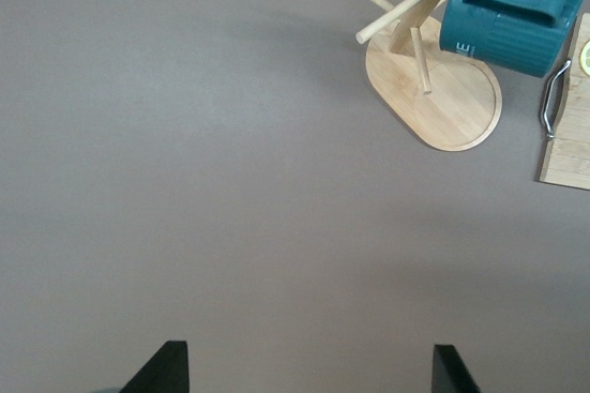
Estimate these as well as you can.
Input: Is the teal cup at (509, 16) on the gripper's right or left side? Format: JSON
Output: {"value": "right"}
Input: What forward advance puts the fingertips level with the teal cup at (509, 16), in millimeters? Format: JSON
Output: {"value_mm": 182}
